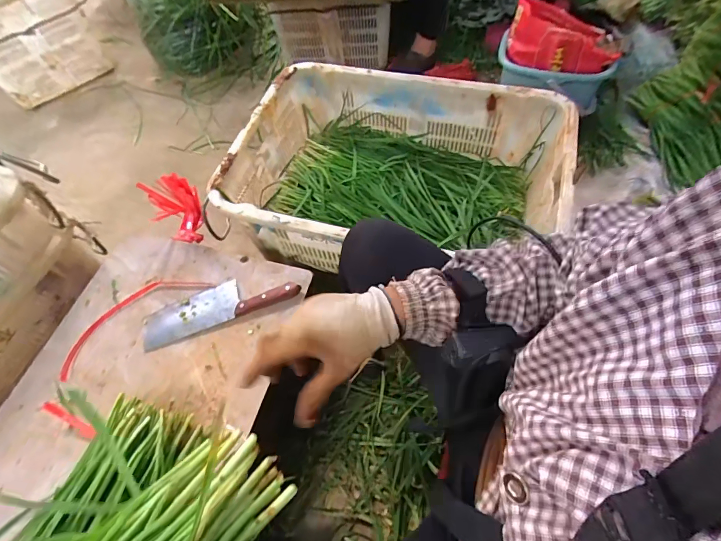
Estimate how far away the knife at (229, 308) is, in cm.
68.0
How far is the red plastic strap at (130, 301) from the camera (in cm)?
69.0
